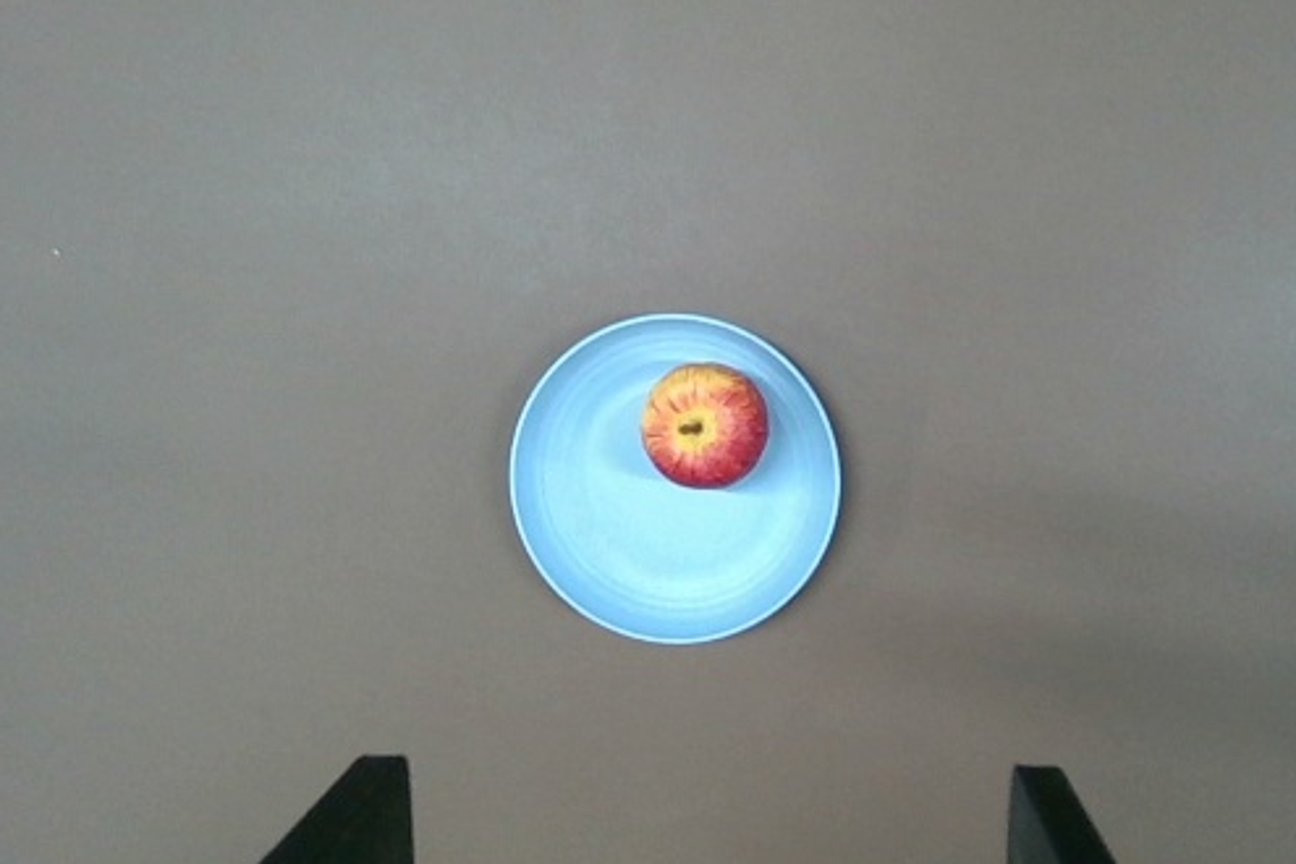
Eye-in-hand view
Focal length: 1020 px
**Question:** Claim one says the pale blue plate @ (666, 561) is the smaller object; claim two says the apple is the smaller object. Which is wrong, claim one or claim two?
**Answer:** claim one

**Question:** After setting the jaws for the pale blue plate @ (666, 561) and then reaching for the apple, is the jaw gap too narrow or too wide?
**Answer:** too wide

